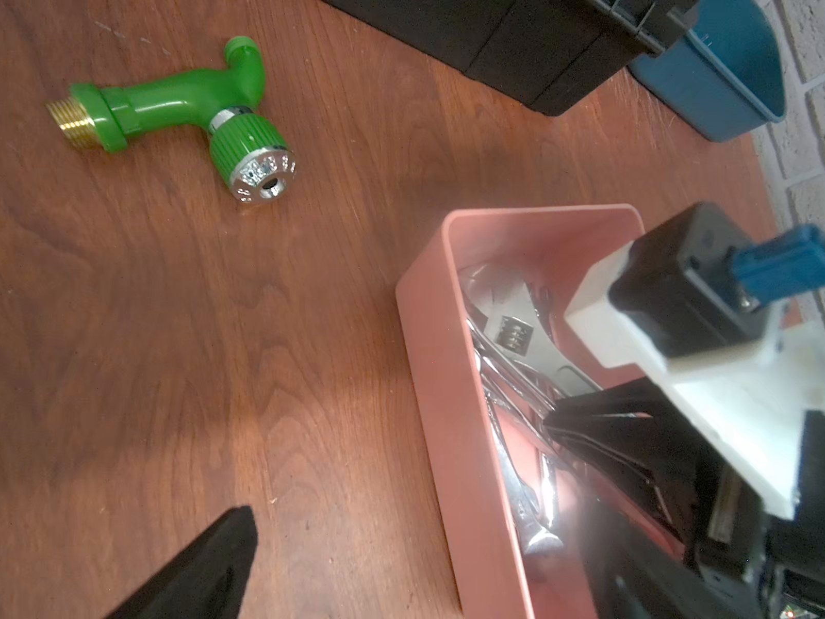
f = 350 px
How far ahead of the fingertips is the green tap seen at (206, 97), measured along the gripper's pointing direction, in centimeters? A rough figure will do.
That'd be 14 cm.
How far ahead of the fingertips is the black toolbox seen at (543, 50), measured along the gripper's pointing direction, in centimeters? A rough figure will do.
That'd be 26 cm.
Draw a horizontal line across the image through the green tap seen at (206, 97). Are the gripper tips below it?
Yes.
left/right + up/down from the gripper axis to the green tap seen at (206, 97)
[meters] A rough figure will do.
The sideways and vertical offset from the gripper's axis to the green tap seen at (206, 97) is 0.11 m to the left and 0.10 m up.
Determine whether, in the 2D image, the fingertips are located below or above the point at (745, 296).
The fingertips appear below the point at (745, 296) in the 2D image.
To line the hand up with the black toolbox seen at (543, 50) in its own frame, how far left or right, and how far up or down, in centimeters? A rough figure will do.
The alignment correction needed for the black toolbox seen at (543, 50) in the tool frame is 9 cm to the right and 14 cm up.
